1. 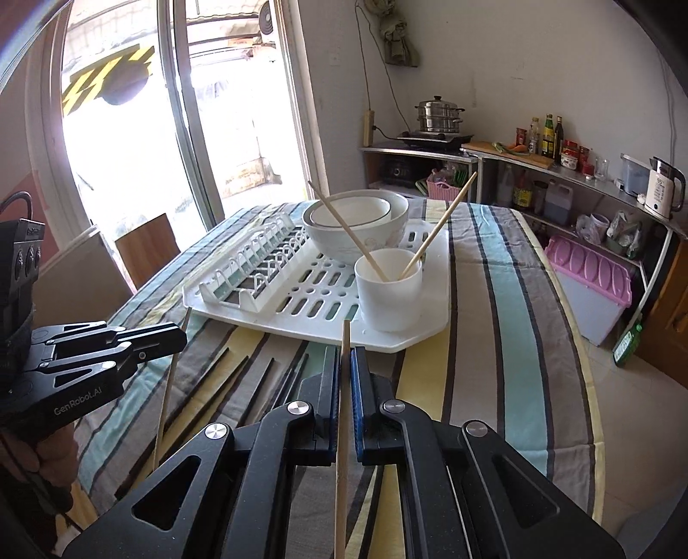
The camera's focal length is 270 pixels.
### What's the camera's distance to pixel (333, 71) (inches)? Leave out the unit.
43.3

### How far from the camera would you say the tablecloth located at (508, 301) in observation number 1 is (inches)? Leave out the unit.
11.3

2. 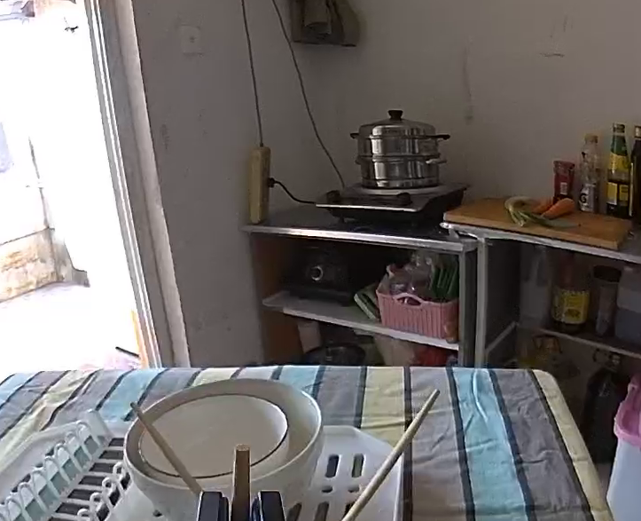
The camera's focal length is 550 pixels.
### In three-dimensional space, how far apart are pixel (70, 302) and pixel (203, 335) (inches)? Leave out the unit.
77.4

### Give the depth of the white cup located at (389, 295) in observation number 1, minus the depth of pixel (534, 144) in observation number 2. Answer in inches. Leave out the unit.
-51.7

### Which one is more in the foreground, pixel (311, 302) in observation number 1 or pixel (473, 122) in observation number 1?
pixel (311, 302) in observation number 1

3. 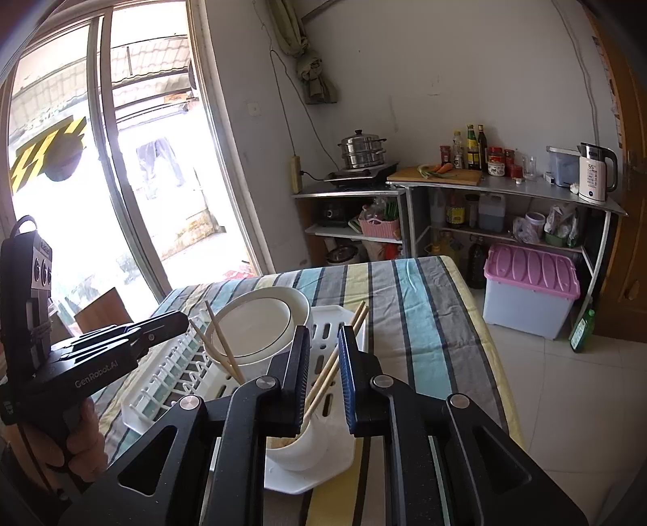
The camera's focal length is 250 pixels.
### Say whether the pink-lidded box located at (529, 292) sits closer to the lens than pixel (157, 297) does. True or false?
true

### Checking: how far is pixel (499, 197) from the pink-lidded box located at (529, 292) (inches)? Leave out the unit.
20.5

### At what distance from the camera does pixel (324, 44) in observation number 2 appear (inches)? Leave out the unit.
73.6

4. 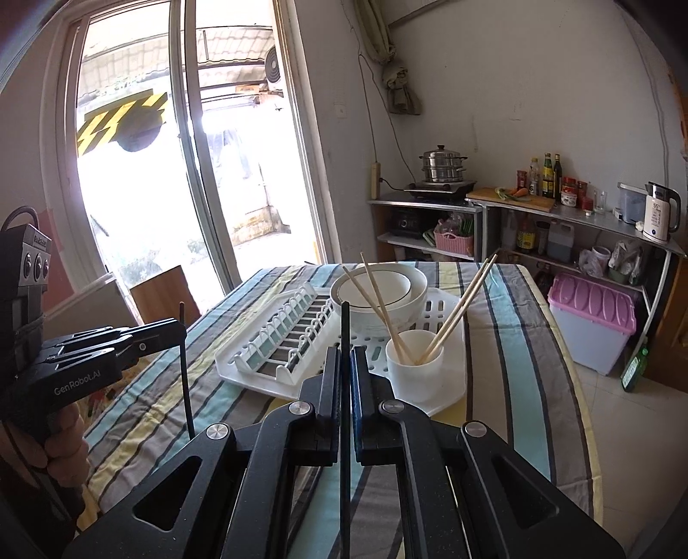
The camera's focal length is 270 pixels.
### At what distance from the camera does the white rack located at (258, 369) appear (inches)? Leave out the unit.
15.3

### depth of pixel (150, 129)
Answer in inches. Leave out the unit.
32.6

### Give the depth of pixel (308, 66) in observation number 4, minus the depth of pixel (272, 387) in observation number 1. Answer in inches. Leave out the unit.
32.9

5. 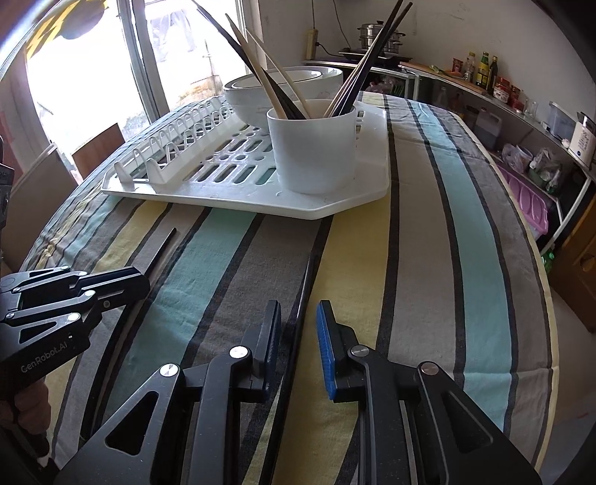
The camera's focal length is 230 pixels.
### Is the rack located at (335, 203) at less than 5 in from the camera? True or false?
false

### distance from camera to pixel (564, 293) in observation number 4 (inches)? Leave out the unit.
38.0

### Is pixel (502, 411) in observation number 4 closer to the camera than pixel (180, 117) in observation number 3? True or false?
true

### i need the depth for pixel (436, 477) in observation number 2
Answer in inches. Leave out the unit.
17.3

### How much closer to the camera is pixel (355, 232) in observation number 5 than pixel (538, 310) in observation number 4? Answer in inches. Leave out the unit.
8.9

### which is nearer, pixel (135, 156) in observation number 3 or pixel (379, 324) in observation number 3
pixel (379, 324) in observation number 3

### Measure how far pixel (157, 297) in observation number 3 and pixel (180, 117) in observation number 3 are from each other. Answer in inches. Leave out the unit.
102.7

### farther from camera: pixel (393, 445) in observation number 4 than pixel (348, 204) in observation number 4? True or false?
false

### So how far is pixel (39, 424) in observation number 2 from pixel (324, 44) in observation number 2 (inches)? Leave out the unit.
65.7

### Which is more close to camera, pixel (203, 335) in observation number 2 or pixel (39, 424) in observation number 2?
pixel (39, 424) in observation number 2

